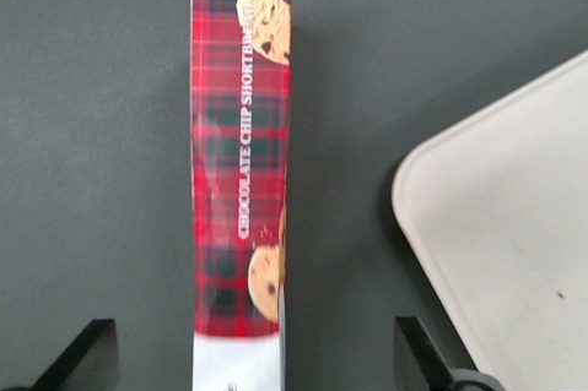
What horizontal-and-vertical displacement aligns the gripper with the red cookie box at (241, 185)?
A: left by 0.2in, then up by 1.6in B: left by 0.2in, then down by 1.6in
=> A
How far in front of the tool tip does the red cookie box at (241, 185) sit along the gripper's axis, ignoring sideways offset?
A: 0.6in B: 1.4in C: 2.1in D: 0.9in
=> B
